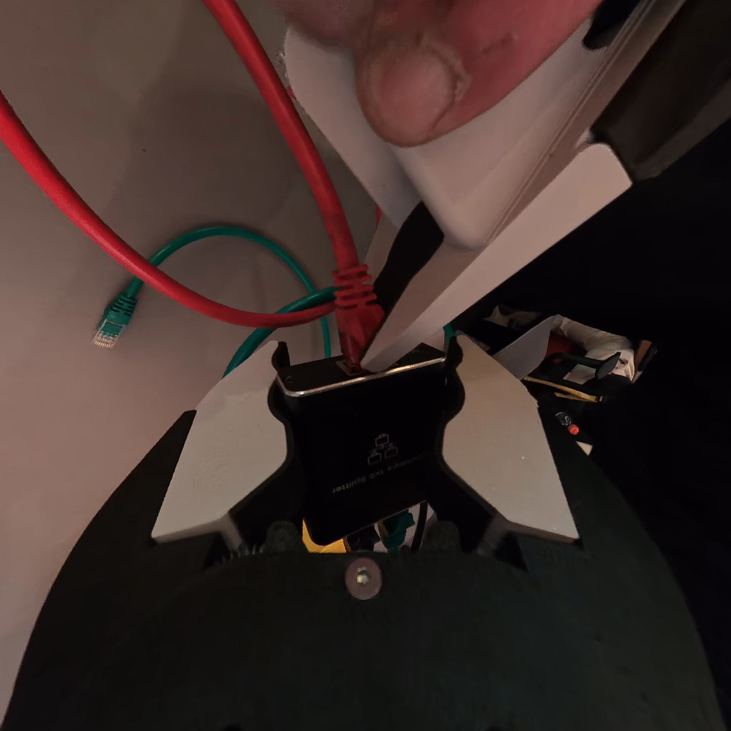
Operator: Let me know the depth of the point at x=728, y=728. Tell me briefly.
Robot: The camera is 18.1 cm from the point at x=728, y=728.
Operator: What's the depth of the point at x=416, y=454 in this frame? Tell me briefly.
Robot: I'd say 10.6 cm.
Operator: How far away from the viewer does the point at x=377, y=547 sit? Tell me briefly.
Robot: Somewhere near 46.2 cm.
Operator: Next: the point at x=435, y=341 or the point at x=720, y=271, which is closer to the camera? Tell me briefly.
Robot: The point at x=720, y=271 is nearer the lens.
